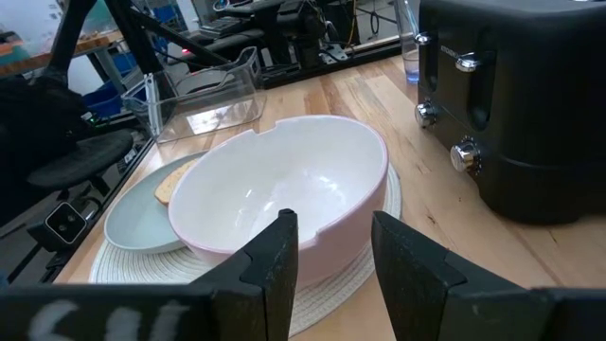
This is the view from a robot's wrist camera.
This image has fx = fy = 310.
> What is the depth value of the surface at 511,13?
About 205 millimetres.
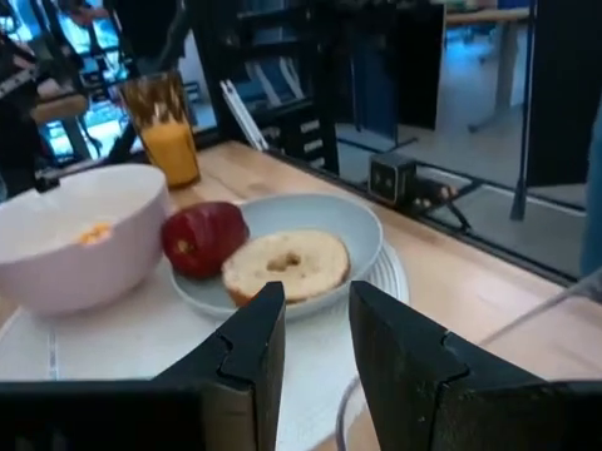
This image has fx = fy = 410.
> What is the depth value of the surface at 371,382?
About 88 millimetres.
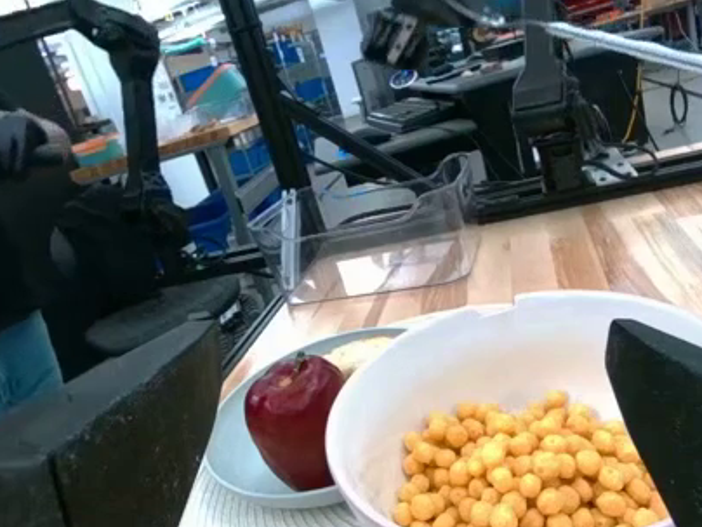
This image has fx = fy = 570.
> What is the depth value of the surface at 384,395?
About 315 millimetres.
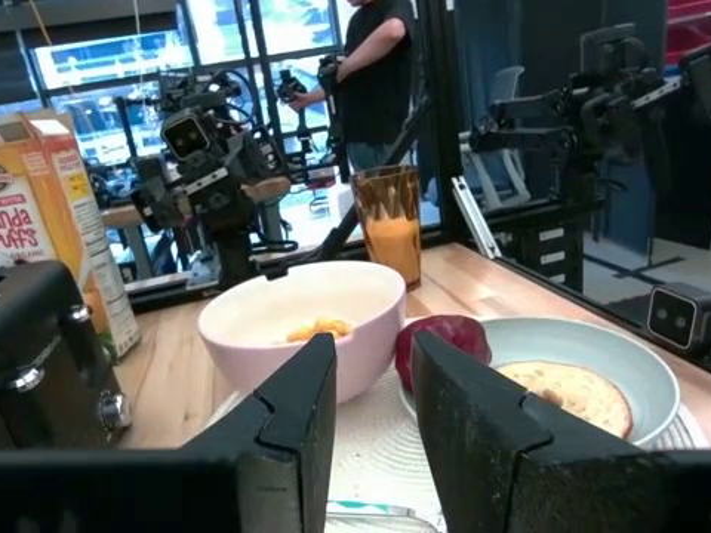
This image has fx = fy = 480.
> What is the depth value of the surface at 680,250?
About 3045 millimetres.
